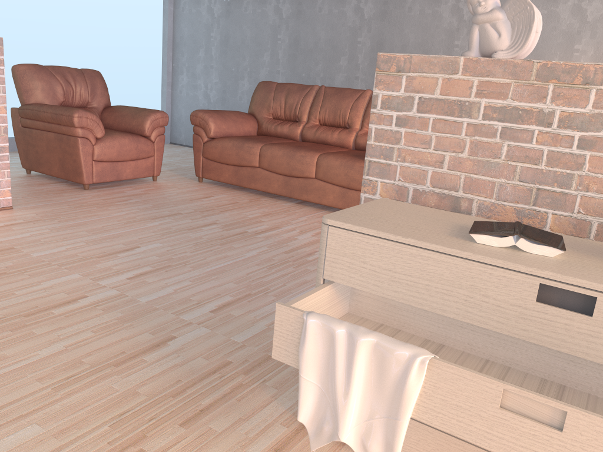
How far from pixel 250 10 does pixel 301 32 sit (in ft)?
2.58

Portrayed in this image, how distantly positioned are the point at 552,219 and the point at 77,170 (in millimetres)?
3580

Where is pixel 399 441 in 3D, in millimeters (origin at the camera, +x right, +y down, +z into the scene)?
(199, 437, 1061)

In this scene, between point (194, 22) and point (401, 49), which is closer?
point (401, 49)

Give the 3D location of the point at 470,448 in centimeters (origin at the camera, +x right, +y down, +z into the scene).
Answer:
(40, 52, 122)

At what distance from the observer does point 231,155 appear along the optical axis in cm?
450

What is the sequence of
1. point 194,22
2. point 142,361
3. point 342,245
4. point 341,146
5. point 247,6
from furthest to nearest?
point 194,22
point 247,6
point 341,146
point 142,361
point 342,245

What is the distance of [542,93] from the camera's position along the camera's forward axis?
142 centimetres

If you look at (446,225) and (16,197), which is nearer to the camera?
(446,225)

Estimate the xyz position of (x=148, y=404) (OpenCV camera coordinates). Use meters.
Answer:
(-0.45, 0.52, 1.52)

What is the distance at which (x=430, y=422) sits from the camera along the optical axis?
3.38ft

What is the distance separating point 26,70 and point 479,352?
429 cm

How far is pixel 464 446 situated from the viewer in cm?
123

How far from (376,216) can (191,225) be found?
7.24ft

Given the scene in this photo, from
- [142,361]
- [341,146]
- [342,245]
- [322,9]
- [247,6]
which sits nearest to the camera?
[342,245]

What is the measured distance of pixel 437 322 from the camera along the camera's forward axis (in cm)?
136

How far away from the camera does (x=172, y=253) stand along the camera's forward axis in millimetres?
2820

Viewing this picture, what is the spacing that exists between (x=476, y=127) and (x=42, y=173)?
13.5 ft

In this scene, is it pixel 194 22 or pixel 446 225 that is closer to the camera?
pixel 446 225

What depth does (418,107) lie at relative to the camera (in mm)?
1614

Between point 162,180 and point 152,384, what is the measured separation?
10.9ft

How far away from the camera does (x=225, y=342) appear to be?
75.6 inches

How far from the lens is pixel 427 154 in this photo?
1626 mm
